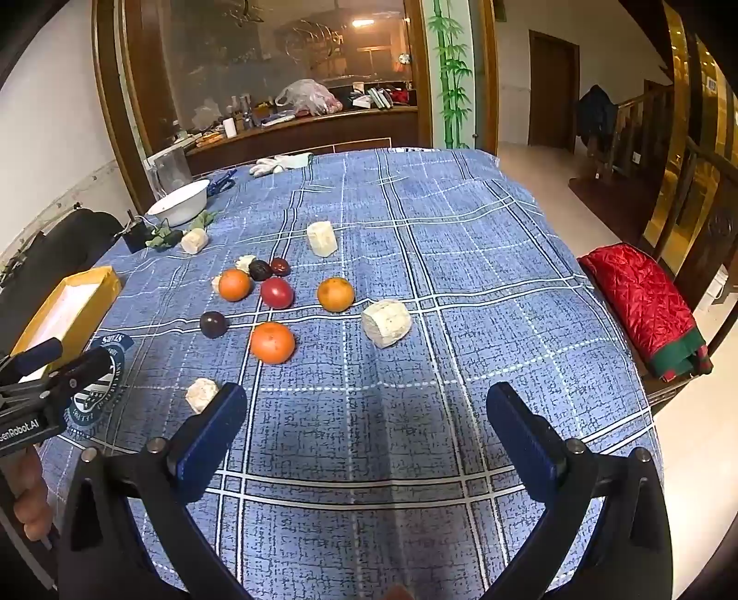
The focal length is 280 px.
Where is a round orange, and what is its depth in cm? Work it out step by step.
Pixel: (272, 342)
Edges: (272, 321), (272, 363)
Size in pixels = 363 − 321 = 42 px
Real size ≈ 3.0 cm
Distance = focal length × real size ÷ size in pixels = 280 × 3.0 ÷ 42 = 20.0 cm
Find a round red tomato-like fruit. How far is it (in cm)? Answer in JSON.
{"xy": [277, 294], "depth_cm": 23.2}
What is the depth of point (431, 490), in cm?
12.5
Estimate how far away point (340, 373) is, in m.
0.191
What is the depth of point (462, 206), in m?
0.341
